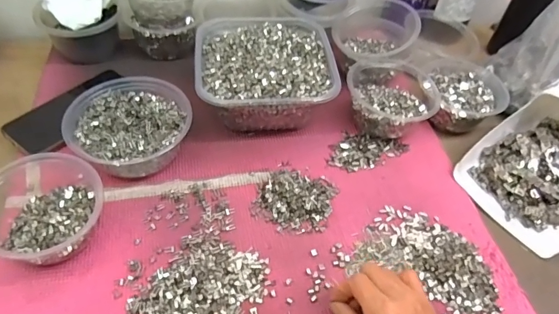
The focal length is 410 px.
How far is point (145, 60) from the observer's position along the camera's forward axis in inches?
24.15

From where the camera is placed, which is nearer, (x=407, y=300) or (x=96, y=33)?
(x=407, y=300)

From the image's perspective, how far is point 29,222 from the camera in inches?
15.90

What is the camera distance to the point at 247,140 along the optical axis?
52.8 centimetres

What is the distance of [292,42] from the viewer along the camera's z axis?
551mm

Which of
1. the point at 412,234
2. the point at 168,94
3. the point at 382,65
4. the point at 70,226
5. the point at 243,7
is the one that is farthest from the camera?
the point at 243,7

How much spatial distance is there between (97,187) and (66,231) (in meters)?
0.050

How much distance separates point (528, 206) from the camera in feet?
1.573

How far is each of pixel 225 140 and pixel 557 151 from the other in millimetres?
401

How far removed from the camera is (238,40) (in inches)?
21.54

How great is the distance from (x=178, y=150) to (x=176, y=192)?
6.2cm

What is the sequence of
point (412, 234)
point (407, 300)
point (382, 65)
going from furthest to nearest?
point (382, 65), point (412, 234), point (407, 300)

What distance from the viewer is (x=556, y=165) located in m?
0.483

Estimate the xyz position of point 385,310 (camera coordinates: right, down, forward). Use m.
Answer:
(0.083, 0.120, 0.319)

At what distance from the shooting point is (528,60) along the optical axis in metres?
0.601

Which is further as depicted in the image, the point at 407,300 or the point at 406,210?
the point at 406,210

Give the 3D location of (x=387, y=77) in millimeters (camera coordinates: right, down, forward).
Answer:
(155, -114, 586)

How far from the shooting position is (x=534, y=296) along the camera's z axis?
425mm

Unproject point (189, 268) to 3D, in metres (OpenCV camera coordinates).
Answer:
(-0.088, 0.110, 0.403)

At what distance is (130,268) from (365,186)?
275mm

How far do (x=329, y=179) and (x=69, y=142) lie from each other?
29.2cm

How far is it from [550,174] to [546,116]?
4.36 inches

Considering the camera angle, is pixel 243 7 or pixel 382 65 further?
pixel 243 7
